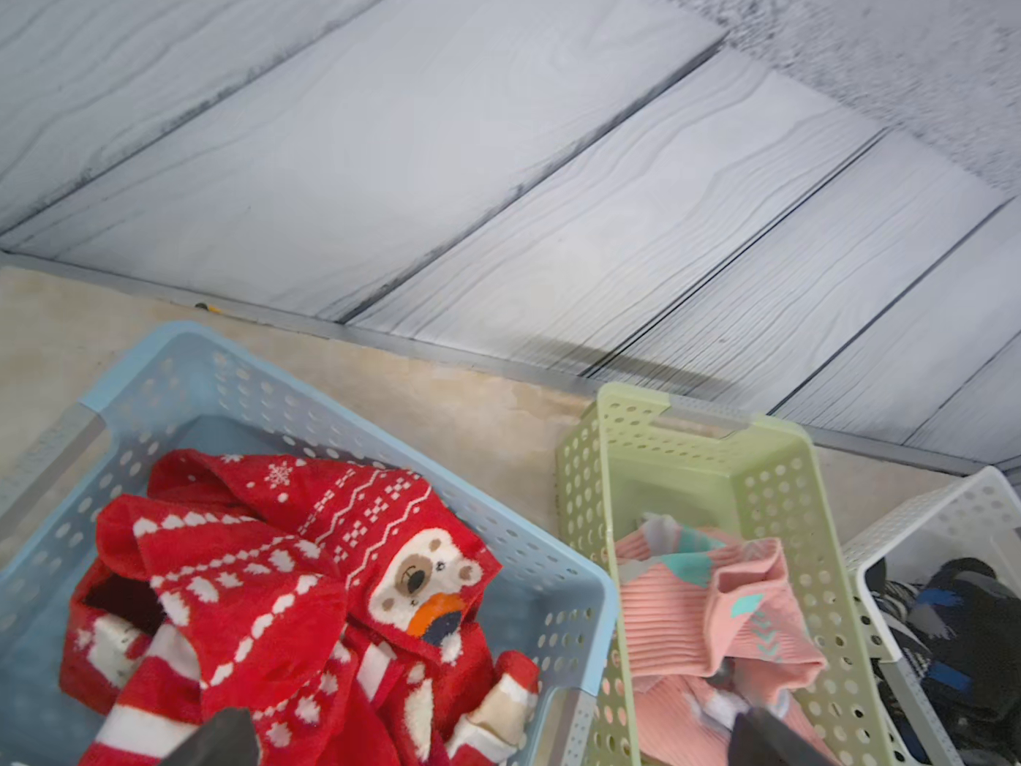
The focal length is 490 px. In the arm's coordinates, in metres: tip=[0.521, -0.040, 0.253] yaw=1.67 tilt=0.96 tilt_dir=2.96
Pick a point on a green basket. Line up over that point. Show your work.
Green basket: pixel (692, 460)
Spot straight below the gripper: (351, 705)
Offset right in the image ≈ 0.284 m
Offset up in the image ≈ 0.179 m
Image right, in the arm's axes = (cos(yaw), sin(yaw)) = (cos(1.67), sin(1.67)) = (-0.099, 0.995)
Image up, in the arm's axes = (-sin(yaw), cos(yaw)) = (-0.995, -0.099)
Move = offset right × image right + offset up × image up = 0.284 × (-0.099, 0.995) + 0.179 × (-0.995, -0.099) = (-0.206, 0.265) m
New position = tip + move = (0.521, -0.040) + (-0.206, 0.265) = (0.315, 0.225) m
Length of the move = √((-0.206)² + 0.265²) = 0.336 m
Lined up to begin with (within 0.02 m)? 0.336 ≥ 0.02, so no
